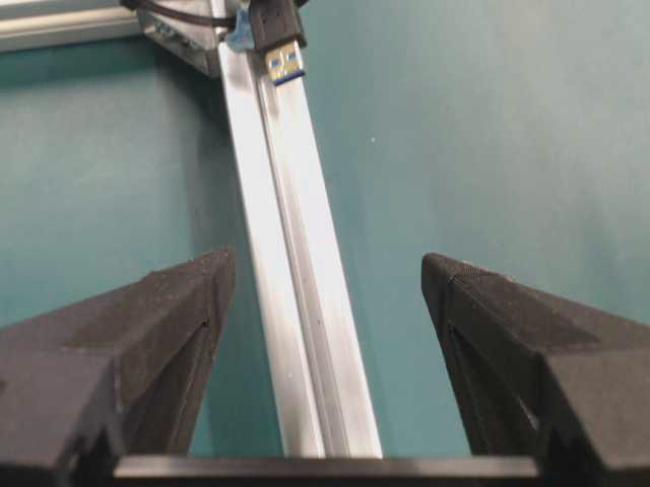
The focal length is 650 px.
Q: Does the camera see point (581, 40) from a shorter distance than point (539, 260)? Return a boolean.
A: False
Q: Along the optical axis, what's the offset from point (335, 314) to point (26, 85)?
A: Taking point (335, 314) as the reference, point (26, 85) is farther away by 5.9 cm.
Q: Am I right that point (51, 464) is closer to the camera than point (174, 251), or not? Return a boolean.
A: True
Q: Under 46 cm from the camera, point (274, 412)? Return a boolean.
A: True
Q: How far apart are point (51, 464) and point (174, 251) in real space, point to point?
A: The straight-line distance between point (51, 464) and point (174, 251) is 17.6 cm.
